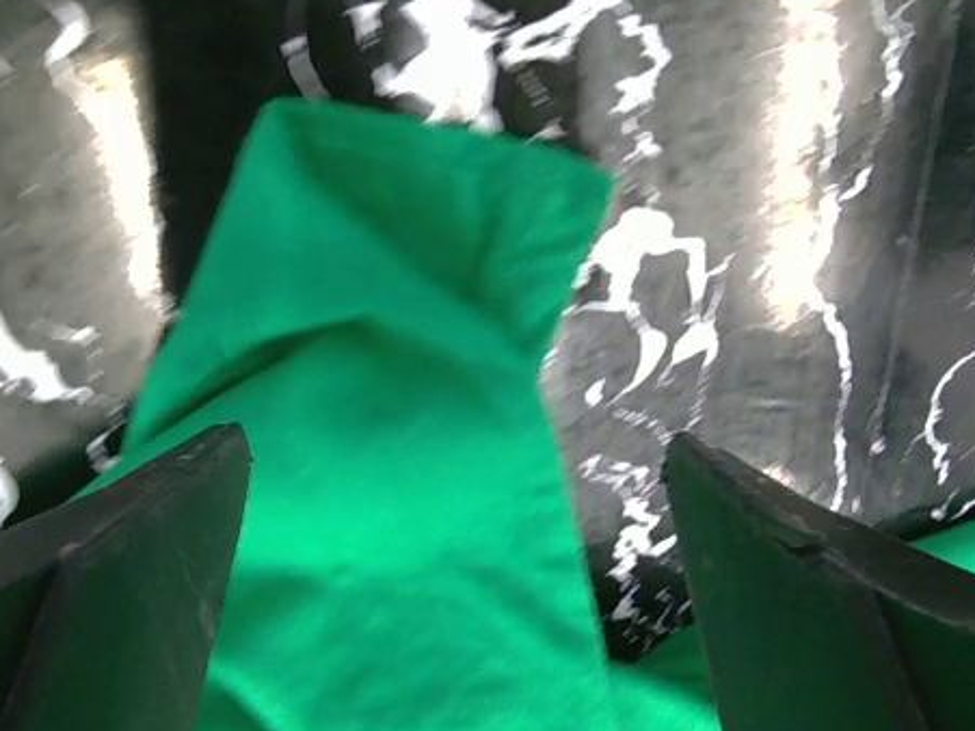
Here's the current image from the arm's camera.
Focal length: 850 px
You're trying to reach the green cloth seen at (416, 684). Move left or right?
left
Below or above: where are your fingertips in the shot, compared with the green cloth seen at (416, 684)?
above
